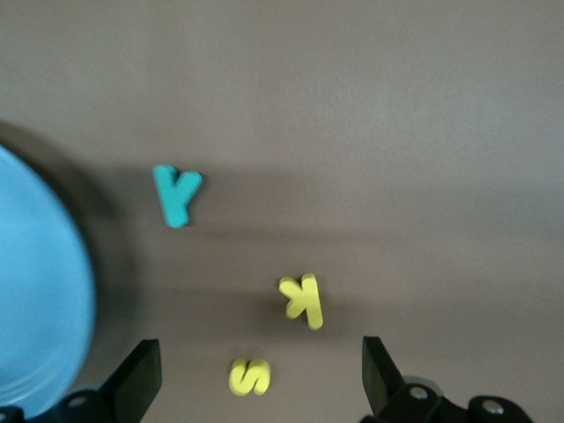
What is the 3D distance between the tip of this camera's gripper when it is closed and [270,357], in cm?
6.1

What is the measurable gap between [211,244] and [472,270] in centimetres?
16.0

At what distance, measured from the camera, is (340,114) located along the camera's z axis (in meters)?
0.19

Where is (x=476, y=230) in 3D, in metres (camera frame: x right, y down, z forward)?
(0.115, 0.009, 0.204)

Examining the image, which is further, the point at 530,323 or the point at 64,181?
the point at 530,323

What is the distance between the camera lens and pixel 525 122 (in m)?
0.19

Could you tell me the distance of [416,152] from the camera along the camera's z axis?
0.639ft

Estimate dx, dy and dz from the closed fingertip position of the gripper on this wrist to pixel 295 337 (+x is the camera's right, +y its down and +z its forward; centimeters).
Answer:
(1.7, 1.5, 5.2)

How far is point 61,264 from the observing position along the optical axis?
0.639ft

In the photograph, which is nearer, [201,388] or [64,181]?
[64,181]

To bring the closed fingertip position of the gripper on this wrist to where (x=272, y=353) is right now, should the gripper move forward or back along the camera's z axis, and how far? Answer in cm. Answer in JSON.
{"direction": "forward", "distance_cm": 5.3}

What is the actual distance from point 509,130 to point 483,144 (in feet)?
0.05

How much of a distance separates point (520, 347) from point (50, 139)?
313 mm

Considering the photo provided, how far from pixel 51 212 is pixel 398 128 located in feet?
0.65

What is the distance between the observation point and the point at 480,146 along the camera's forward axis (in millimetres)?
195

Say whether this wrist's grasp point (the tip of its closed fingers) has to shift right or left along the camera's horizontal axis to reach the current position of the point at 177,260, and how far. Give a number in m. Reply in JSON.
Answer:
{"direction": "left", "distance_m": 0.054}

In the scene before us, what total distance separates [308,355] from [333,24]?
19.6 cm

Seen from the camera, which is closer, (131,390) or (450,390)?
(131,390)

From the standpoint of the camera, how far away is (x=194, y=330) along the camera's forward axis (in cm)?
21.4

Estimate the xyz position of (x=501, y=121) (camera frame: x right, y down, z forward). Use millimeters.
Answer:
(123, -53, 192)

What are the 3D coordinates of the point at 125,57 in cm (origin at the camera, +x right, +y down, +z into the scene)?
(-8.6, -8.5, 18.3)

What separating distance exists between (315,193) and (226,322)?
3.86 inches

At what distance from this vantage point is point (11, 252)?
19.7 cm

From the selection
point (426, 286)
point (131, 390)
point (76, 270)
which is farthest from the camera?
point (426, 286)

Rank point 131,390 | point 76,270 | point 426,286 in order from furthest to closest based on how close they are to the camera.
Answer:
point 426,286 > point 76,270 > point 131,390

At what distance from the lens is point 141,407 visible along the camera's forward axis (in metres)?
0.13

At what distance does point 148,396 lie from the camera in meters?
0.14
